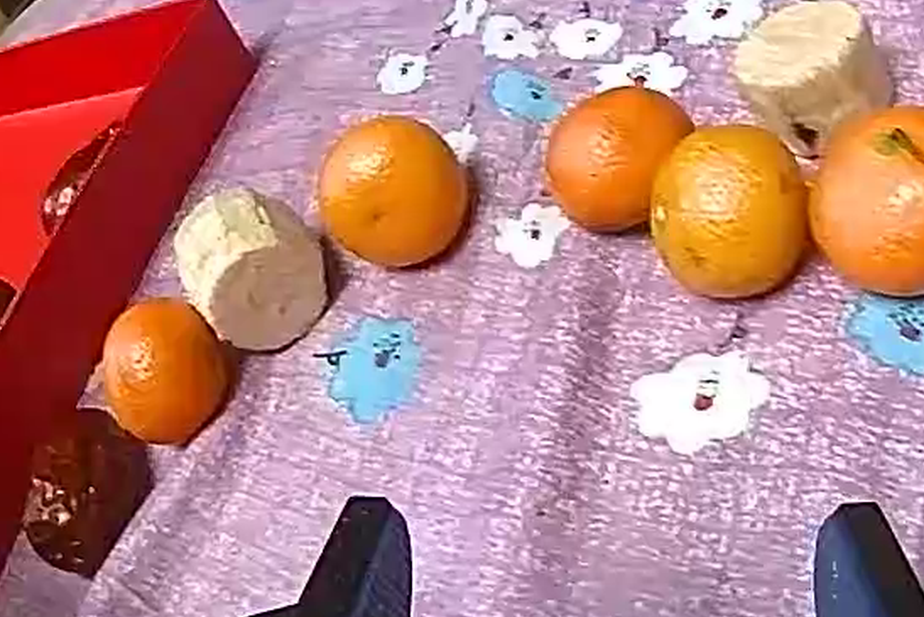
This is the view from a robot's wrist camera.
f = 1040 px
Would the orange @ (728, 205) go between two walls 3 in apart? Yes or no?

yes

